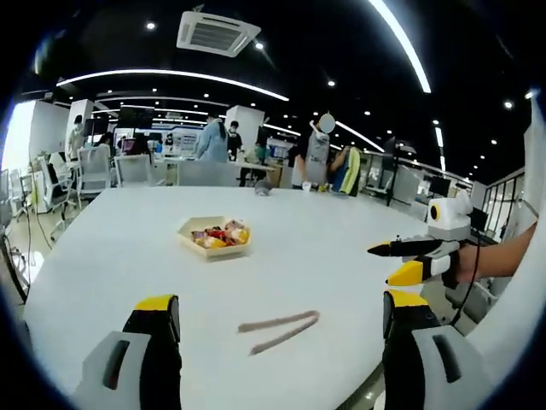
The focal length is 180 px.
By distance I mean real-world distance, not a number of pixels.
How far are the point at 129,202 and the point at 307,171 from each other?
1459 millimetres

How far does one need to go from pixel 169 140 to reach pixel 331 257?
7.060m

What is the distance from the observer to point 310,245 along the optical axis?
22.37 inches

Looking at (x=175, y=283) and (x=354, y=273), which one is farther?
(x=354, y=273)

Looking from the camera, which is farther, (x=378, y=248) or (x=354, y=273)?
(x=354, y=273)

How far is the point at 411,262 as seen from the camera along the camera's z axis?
0.196 metres

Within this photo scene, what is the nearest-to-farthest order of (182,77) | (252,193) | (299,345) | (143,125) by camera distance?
(299,345), (252,193), (143,125), (182,77)

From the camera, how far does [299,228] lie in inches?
27.35

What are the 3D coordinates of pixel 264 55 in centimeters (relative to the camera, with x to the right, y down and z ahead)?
(-22.8, -261.1, 221.4)

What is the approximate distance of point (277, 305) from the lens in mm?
303

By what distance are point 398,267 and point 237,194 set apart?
0.901 metres

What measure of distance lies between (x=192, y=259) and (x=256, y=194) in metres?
0.767

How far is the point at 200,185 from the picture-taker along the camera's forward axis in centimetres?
118.3

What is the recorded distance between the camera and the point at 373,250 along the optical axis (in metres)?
0.263

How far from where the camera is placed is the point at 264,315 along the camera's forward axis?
10.75 inches

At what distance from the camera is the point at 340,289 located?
0.370 metres

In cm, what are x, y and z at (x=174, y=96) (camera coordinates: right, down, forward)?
(-312.1, -347.5, 400.2)

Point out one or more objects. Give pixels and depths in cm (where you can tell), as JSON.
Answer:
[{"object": "white table", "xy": [128, 256], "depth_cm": 31.0}, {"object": "pale tray", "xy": [215, 235]}]
